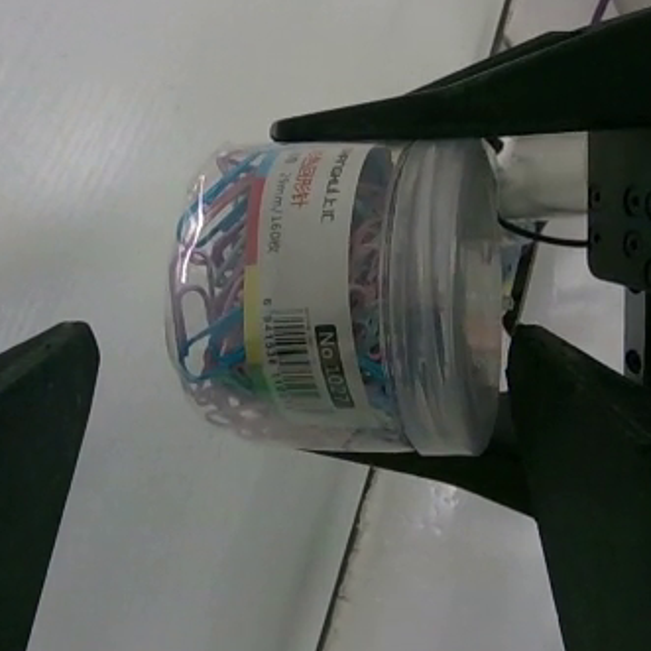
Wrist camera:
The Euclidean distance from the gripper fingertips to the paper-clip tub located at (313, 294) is 0.03 m.
